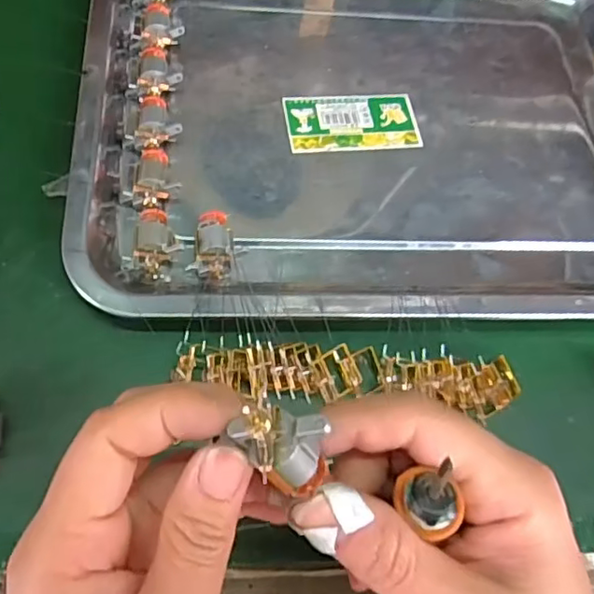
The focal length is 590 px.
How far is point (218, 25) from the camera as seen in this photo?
0.353 metres

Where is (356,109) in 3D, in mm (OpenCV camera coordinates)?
(36, -115, 349)

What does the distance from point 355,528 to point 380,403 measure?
0.036 m

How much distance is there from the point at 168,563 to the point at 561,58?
39.1cm

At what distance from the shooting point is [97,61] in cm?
30.8

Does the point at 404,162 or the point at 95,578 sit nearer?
the point at 95,578

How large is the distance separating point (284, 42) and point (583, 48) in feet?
0.687

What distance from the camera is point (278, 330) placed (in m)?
0.273

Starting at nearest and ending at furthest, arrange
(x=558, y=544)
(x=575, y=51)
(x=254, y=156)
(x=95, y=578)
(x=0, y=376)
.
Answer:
1. (x=95, y=578)
2. (x=558, y=544)
3. (x=0, y=376)
4. (x=254, y=156)
5. (x=575, y=51)

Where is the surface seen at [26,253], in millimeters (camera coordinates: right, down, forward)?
(-135, -22, 281)

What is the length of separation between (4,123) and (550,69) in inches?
13.51

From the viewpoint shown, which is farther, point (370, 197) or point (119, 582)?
point (370, 197)

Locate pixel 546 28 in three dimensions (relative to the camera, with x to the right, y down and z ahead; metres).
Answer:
(0.172, -0.187, 0.402)

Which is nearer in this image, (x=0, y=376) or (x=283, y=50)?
(x=0, y=376)

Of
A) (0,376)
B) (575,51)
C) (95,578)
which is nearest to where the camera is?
(95,578)

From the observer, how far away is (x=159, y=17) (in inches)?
13.02

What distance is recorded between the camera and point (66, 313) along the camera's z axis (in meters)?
0.276

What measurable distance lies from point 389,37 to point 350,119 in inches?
3.18

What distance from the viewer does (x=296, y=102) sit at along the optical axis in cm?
34.2

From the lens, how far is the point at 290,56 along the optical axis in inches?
13.91

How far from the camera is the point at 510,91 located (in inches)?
14.62

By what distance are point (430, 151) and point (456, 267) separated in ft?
0.248

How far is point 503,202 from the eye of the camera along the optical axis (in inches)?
13.35
